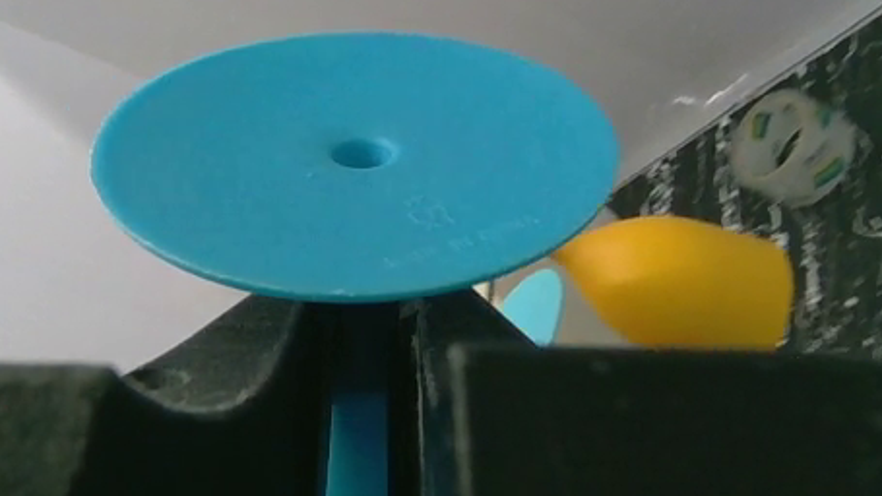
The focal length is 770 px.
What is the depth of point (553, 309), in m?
0.306
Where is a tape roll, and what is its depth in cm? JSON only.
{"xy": [805, 159], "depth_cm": 63.4}
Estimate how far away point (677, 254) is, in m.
0.401
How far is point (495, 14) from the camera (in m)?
0.822
